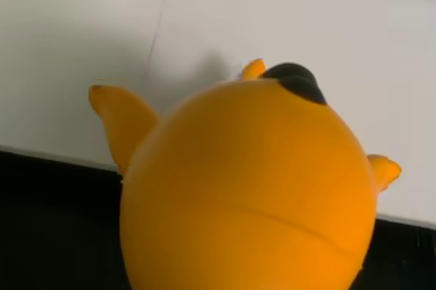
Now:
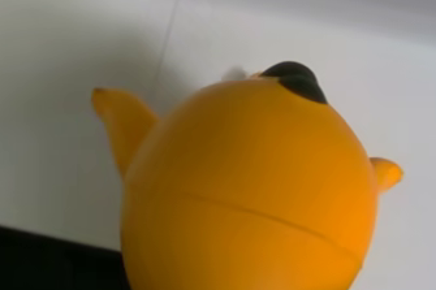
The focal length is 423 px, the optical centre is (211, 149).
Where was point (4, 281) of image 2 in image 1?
[29, 222]
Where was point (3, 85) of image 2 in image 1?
[27, 39]
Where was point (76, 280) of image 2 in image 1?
[92, 220]
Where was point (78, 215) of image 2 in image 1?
[94, 142]
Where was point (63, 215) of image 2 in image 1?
[81, 142]
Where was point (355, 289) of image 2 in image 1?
hidden
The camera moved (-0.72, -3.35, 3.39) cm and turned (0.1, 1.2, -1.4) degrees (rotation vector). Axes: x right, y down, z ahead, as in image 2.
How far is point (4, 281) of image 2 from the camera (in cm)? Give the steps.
Same point in image 1: (29, 222)
Lens distortion: small
Corrected for the turn = (29, 222) rotated by (-0.1, -1.2, 1.4) degrees = (17, 219)
Parallax in y = 219 - 281 = -62 px
Pixels from centre = 219 - 149 = 70 px
Depth = (focal length * move down - pixels from centre * move ahead) / parallax = (423 * (-3.35) - 70 * 3.39) / (-62) = (-1417.05 - 237.3) / (-62) = -1654.35 / (-62) = 26.7 cm
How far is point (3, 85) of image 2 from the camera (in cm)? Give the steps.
Same point in image 1: (27, 39)
Lens distortion: small
Corrected for the turn = (27, 39) rotated by (-0.1, -1.2, 1.4) degrees = (19, 34)
Parallax in y = 34 - 85 = -51 px
Pixels from centre = 34 - 149 = -115 px
Depth = (focal length * move down - pixels from centre * move ahead) / parallax = (423 * (-3.35) - (-115) * 3.39) / (-51) = (-1417.05 - (-389.85)) / (-51) = -1027.2 / (-51) = 20.1 cm
